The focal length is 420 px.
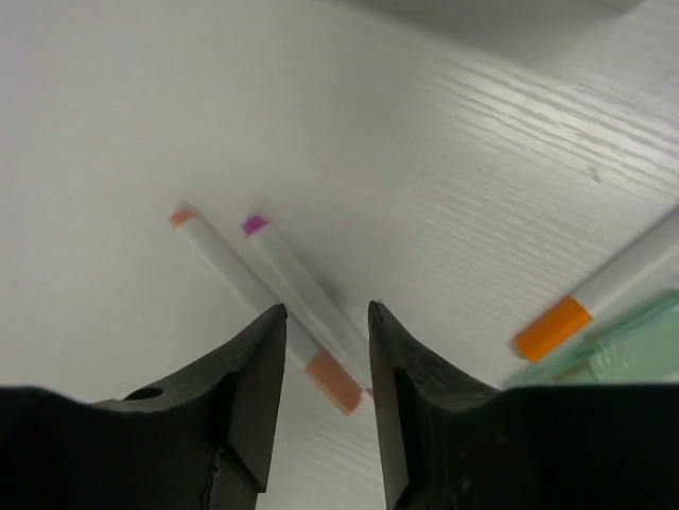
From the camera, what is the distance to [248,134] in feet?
0.604

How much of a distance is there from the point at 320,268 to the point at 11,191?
16.4cm

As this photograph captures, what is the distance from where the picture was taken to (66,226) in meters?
0.208

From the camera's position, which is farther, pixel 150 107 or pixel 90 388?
pixel 90 388

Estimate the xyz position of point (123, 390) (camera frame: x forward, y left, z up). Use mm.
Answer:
(219, 115, -70)

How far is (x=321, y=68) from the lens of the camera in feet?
0.572

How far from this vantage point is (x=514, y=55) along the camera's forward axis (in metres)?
0.161

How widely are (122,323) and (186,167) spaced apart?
0.286 feet

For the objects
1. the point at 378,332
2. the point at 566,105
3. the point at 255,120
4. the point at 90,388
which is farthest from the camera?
the point at 90,388

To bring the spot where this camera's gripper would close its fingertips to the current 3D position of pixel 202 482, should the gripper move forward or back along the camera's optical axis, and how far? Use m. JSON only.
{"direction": "back", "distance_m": 0.083}

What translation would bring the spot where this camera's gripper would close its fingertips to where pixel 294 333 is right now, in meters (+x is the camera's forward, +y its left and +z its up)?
(0.044, 0.016, -0.015)

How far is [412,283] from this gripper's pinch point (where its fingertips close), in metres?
0.050

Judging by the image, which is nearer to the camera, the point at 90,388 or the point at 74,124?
the point at 74,124

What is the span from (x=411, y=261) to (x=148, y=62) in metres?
0.147

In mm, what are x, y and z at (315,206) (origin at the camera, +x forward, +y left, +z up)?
(184, 11, 23)

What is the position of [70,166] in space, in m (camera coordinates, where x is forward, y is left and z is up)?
(0.202, 0.132, 0.045)

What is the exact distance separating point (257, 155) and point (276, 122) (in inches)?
0.65

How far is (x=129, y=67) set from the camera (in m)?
0.189

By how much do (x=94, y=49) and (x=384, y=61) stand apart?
13.3cm

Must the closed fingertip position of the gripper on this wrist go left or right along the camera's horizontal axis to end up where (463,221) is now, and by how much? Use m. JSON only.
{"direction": "right", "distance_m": 0.056}

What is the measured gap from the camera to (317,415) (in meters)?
0.201

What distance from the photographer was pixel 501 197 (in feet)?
0.559

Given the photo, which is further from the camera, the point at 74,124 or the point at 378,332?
the point at 74,124

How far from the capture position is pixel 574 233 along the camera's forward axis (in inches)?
6.61

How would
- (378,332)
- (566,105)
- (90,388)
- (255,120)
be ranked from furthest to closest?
(90,388), (255,120), (566,105), (378,332)

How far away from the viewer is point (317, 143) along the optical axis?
0.180 metres

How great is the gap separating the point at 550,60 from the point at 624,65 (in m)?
0.026
